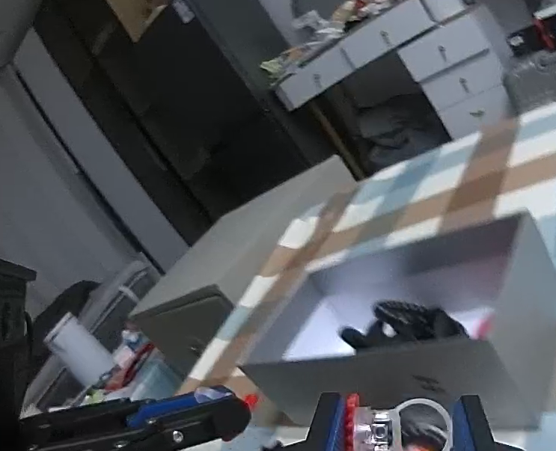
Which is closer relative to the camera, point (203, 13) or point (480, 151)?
point (480, 151)

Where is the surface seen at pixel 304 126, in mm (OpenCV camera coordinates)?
(114, -485, 2248)

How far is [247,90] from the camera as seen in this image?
2147 millimetres

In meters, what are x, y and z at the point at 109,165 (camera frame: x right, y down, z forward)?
(-1.207, -0.440, 3.109)

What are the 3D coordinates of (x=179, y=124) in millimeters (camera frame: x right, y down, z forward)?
(-576, -570, 2543)

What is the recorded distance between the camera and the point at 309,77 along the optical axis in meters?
1.976

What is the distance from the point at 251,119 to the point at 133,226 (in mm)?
1536

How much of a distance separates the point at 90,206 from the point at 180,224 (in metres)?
0.862

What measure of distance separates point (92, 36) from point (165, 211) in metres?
1.275

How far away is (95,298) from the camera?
2072mm

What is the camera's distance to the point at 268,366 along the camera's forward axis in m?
0.268

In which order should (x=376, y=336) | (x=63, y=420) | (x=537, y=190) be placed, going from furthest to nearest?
(x=537, y=190)
(x=376, y=336)
(x=63, y=420)

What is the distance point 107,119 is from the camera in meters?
2.885

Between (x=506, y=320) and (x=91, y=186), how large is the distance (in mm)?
3532

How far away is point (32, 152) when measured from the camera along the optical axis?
3.219m

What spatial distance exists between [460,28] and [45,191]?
3031 mm

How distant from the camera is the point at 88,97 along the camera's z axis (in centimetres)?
286.6

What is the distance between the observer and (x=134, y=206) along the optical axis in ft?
10.533

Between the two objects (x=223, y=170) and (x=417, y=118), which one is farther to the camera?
(x=223, y=170)

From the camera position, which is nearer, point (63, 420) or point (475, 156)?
point (63, 420)

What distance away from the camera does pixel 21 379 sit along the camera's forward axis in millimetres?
214

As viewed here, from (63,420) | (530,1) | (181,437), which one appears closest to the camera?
(181,437)

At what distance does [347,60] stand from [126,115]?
156.5 centimetres
